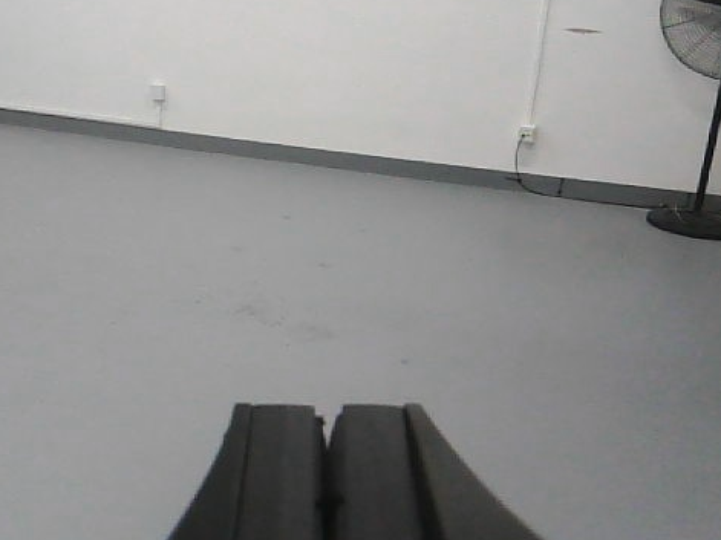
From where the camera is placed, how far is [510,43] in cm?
374.7

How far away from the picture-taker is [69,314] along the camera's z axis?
7.472 ft

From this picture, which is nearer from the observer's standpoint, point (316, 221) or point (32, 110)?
point (316, 221)

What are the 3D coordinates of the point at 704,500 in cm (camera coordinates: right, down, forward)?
(72.4, 48.7, 166.1)

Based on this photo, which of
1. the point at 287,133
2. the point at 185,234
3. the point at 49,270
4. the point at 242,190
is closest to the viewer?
the point at 49,270

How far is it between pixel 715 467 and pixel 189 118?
3.401 meters

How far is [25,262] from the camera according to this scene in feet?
8.659

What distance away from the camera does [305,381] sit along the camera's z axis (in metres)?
2.005

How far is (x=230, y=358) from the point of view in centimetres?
209.2

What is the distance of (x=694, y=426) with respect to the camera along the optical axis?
6.367ft

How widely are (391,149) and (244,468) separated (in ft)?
13.209

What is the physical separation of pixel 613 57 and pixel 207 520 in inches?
152.90

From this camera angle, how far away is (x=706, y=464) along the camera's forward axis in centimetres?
178.8

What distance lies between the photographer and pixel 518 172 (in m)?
3.943

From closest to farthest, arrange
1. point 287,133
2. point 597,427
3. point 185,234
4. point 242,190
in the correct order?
1. point 597,427
2. point 185,234
3. point 242,190
4. point 287,133

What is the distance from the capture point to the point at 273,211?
3.358 metres

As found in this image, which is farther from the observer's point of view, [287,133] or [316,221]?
[287,133]

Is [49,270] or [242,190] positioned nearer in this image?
[49,270]

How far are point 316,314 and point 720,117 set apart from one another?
2161 millimetres

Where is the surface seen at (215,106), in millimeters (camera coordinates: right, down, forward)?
(-827, -933, 4278)

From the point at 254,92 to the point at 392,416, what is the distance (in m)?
4.203

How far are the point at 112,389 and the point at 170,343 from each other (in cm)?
28.3

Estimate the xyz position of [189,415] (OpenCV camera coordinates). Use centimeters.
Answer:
(-41.1, 34.9, 181.4)
